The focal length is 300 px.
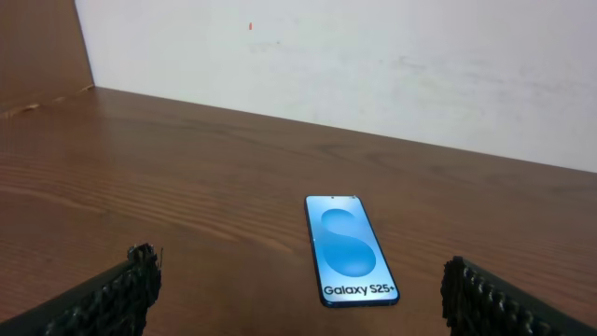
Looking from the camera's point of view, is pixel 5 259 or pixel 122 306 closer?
pixel 122 306

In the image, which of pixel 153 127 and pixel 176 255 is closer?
pixel 176 255

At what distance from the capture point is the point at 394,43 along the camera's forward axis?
526 mm

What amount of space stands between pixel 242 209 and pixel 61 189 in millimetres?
223

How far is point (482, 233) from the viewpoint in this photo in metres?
0.383

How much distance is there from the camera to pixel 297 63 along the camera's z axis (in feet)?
1.873

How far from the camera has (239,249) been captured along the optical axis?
12.48 inches

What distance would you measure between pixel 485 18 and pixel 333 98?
0.280 meters

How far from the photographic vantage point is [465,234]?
0.377m

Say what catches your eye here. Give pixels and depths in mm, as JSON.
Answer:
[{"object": "phone", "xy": [347, 249], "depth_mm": 322}, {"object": "pale wall", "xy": [374, 64], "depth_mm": 549}]

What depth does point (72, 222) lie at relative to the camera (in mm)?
322

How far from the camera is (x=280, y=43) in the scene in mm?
558

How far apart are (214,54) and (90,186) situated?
0.337 metres

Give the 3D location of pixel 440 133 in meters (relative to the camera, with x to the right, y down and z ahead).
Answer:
(0.274, -0.067, 0.592)

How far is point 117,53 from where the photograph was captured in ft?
2.033

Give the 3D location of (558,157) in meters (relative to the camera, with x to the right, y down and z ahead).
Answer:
(0.497, -0.021, 0.579)

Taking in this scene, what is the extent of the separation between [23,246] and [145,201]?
115 mm

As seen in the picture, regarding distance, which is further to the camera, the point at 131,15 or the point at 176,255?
the point at 131,15
